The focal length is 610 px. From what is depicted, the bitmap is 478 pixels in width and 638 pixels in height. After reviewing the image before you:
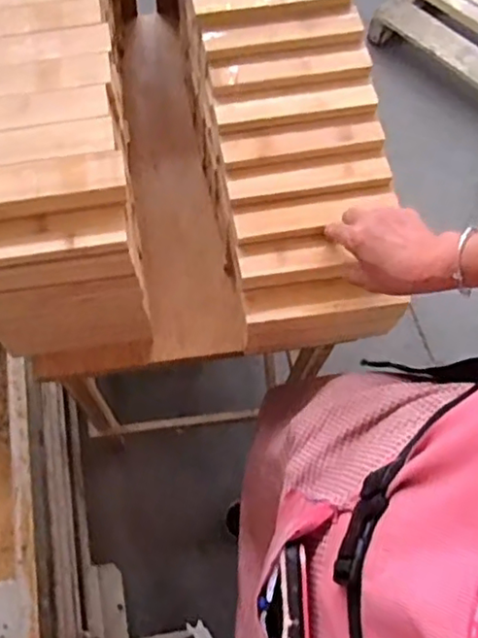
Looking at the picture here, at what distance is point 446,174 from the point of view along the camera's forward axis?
5.298ft

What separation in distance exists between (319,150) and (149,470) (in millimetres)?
891

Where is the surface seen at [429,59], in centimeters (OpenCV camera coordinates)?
(50.9, -70.3, 168.4)

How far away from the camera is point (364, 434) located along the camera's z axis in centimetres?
54.5

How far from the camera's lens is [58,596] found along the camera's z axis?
1046 millimetres

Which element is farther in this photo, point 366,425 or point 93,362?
point 93,362

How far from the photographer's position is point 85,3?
61.1 cm

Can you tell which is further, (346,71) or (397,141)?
(397,141)

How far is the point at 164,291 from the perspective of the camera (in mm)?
782

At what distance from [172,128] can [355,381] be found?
467 mm

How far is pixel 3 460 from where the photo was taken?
4.455 feet

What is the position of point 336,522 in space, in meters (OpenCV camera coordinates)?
(0.068, 0.147, 0.472)

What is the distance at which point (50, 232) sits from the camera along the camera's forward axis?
0.55 m

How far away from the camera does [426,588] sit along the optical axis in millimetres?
307

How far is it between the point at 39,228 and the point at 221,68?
28.7cm

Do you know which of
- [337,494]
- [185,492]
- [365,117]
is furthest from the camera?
[185,492]

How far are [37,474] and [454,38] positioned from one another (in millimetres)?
1523

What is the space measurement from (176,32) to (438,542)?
893mm

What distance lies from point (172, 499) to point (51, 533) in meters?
0.33

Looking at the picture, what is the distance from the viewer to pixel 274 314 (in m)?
0.69

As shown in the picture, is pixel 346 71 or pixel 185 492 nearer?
pixel 346 71

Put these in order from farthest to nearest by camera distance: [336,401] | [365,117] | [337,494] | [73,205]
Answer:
1. [365,117]
2. [336,401]
3. [73,205]
4. [337,494]

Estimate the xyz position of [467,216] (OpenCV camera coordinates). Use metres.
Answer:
(0.564, -0.263, 1.604)
